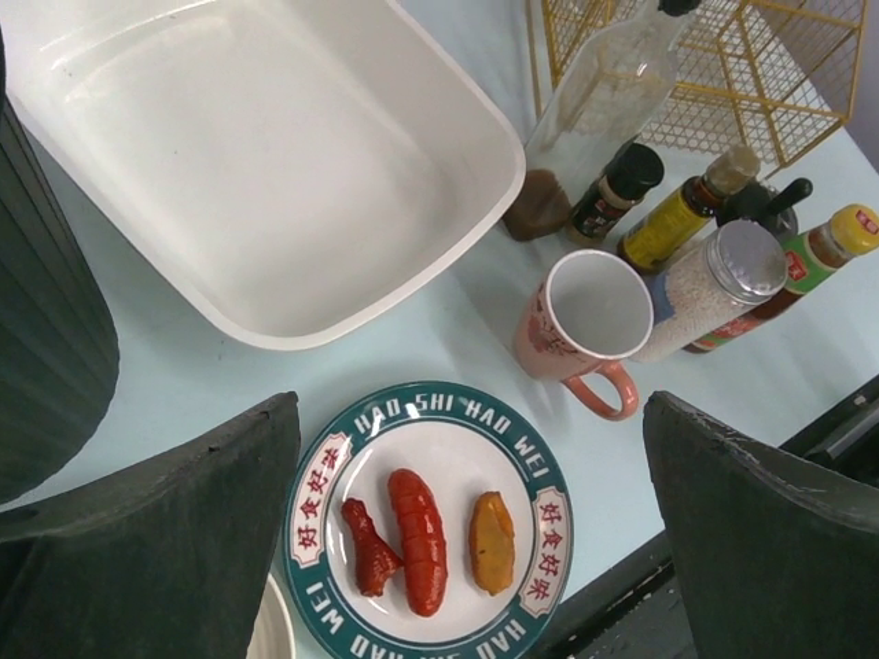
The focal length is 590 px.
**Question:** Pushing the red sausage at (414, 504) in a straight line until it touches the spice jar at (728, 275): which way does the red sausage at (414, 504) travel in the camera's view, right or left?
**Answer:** right

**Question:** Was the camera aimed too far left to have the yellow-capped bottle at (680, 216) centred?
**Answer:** yes

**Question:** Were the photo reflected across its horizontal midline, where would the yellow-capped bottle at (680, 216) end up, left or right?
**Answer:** right

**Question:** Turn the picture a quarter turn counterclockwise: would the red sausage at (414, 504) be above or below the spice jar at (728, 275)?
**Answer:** below

